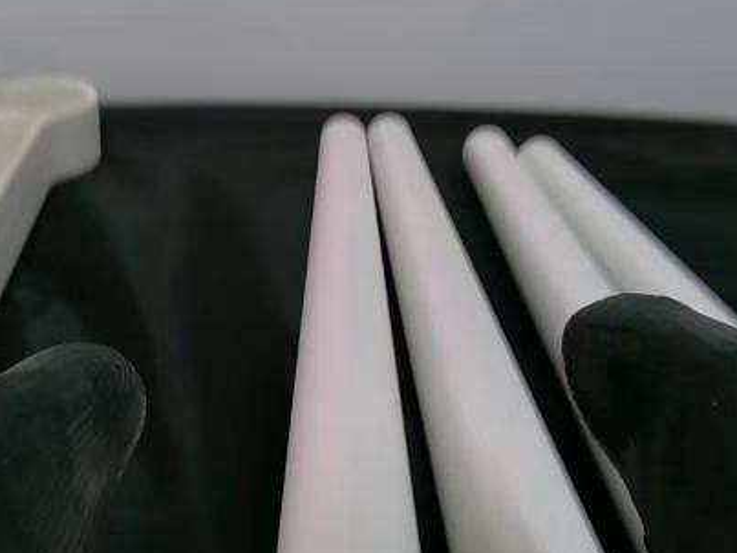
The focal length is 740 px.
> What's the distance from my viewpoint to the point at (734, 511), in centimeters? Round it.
Depth: 7cm.
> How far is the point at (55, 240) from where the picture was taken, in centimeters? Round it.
The depth is 31cm.
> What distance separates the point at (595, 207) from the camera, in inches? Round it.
I'd say 15in.
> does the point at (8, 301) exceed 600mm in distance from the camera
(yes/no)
no
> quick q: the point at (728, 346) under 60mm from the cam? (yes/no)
no
